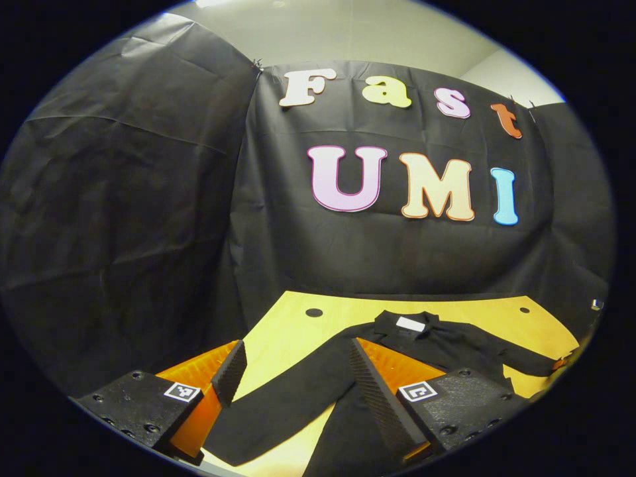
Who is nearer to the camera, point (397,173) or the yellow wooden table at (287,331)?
The nearer one is the yellow wooden table at (287,331).
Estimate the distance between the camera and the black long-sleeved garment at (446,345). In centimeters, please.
That's 32.2 centimetres.
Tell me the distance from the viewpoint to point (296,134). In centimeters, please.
Roughly 81.9 centimetres from the viewpoint.
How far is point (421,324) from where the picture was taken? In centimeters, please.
It's roughly 48.2 centimetres from the lens.
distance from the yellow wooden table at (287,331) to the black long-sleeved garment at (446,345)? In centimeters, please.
Estimated: 37.1 centimetres.
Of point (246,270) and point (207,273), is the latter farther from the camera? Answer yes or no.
no
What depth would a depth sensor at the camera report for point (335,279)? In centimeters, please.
The depth is 82.6 centimetres.
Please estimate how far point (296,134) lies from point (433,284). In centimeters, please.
About 93.2 centimetres apart.
